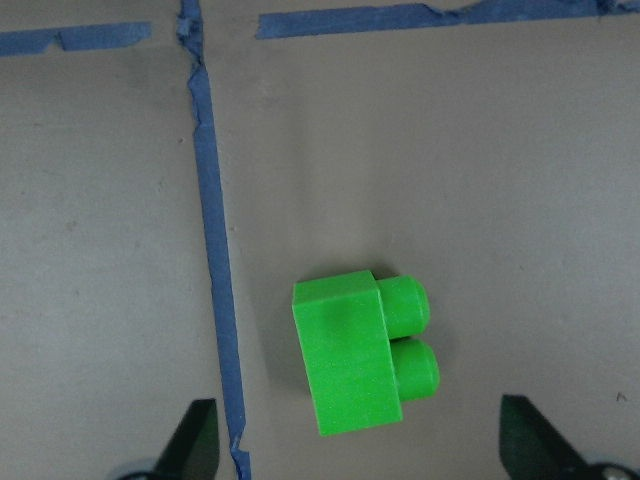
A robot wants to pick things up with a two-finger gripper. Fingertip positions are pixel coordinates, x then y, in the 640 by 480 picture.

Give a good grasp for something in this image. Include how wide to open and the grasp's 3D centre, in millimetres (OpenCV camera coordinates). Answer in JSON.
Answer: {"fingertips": [[285, 351], [448, 319]], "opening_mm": 79, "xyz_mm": [19, 47, 220]}

